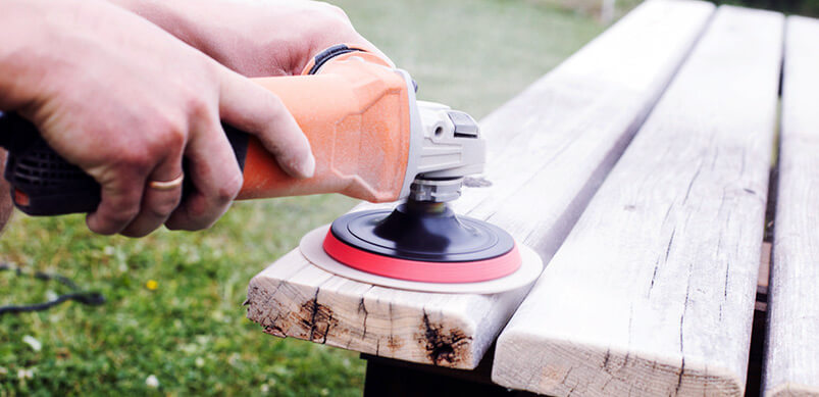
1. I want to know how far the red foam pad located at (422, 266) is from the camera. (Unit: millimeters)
736mm.
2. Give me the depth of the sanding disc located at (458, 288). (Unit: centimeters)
72.3cm.
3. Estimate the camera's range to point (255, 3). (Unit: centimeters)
88.4cm.
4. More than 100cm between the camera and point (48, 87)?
No.
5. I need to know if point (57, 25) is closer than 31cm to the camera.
No.
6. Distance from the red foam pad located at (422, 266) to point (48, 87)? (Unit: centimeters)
26.9cm.
